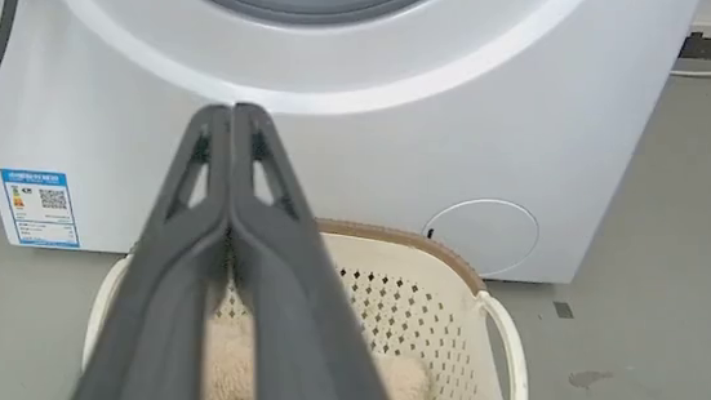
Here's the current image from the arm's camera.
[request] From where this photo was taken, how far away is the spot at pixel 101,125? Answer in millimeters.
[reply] 552 millimeters
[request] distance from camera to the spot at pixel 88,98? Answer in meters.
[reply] 0.531 meters
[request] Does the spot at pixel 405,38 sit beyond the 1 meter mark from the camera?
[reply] no
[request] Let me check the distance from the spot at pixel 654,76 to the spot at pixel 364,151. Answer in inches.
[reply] 9.6 inches
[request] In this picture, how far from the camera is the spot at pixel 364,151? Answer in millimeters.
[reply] 588 millimeters
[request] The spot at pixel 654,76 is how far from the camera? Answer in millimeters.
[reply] 547 millimeters
